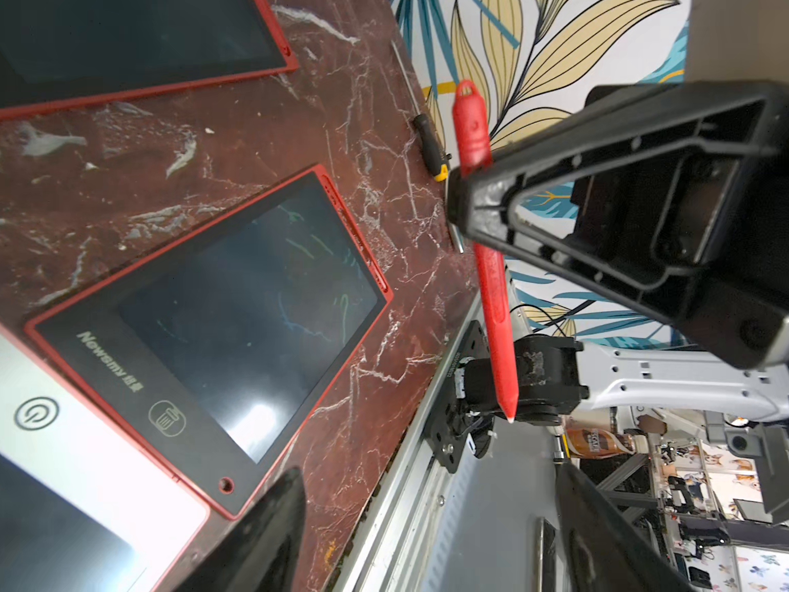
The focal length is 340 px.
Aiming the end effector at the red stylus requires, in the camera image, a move up.
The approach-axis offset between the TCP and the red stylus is 3cm.
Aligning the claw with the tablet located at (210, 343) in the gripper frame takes 14cm to the left and 4cm down.
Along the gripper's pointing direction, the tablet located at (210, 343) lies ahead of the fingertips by 11cm.
